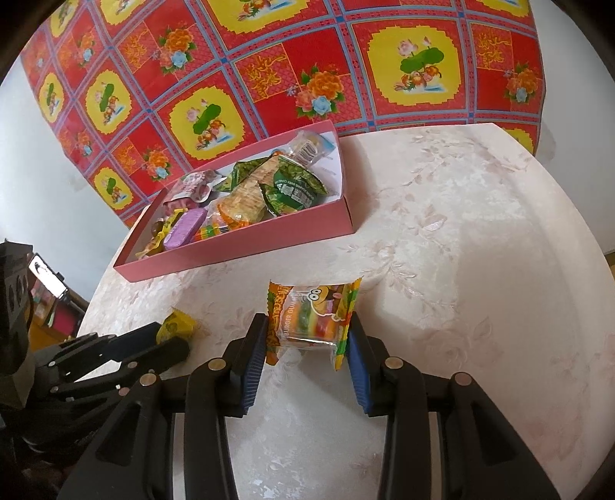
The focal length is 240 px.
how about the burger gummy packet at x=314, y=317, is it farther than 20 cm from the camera No.
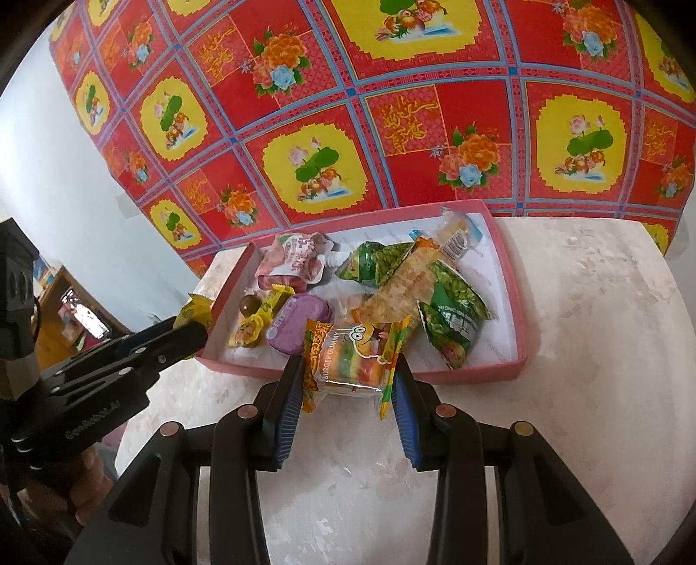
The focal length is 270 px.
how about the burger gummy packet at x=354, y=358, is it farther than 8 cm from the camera Yes.
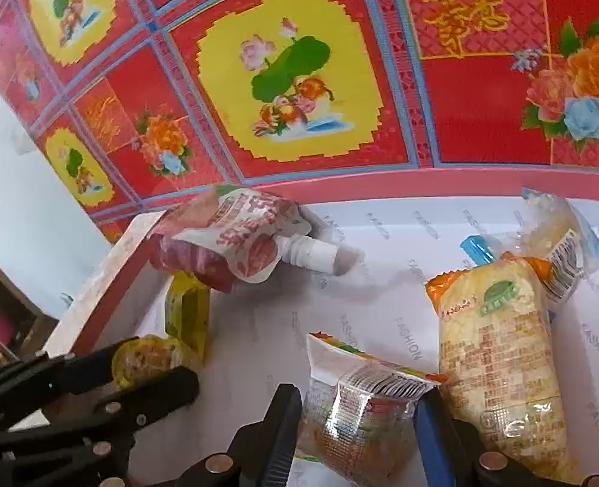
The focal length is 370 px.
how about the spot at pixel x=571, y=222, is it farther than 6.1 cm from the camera Yes.
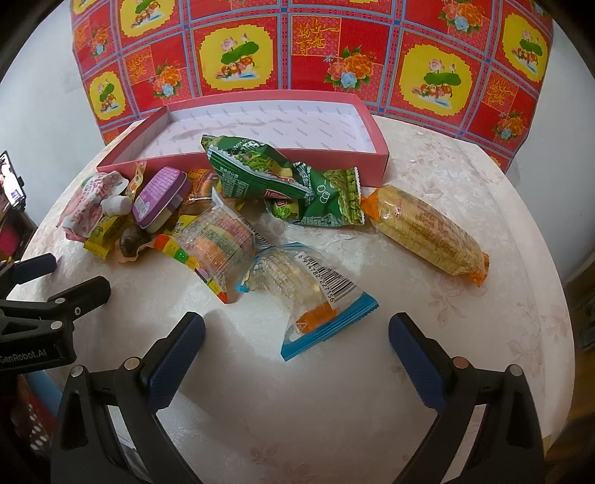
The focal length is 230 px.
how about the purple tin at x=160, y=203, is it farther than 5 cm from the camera Yes.
